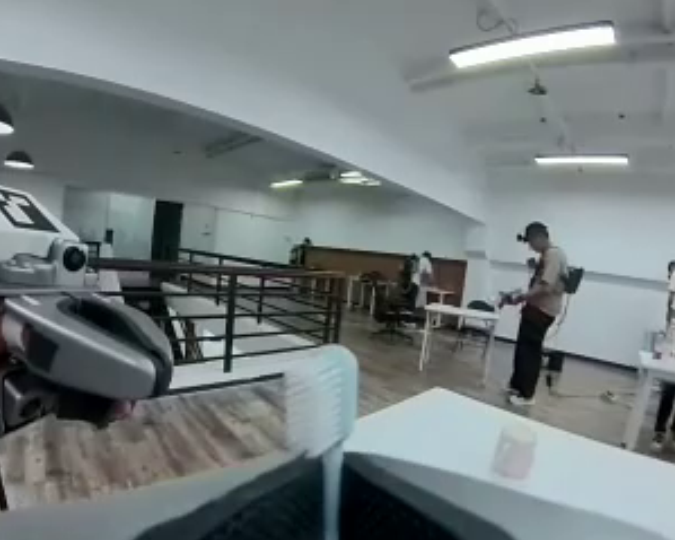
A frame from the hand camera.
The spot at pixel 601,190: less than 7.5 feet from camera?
No.
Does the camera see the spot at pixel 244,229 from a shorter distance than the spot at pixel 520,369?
No.
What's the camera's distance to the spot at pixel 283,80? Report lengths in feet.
8.9
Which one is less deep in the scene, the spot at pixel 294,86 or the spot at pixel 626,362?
spot at pixel 294,86
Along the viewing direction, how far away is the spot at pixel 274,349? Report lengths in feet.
10.7
